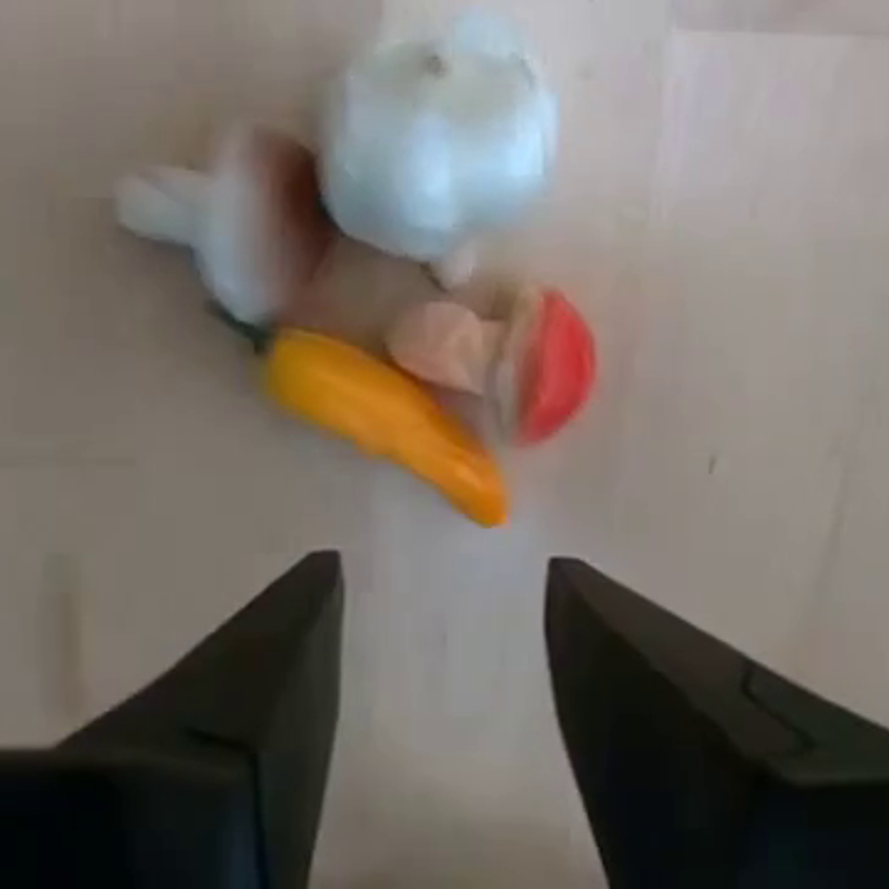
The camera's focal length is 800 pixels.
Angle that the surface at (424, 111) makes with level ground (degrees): 35
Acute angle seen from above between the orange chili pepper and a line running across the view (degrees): 36
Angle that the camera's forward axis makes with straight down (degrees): 21
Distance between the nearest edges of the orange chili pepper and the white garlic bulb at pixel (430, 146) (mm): 19
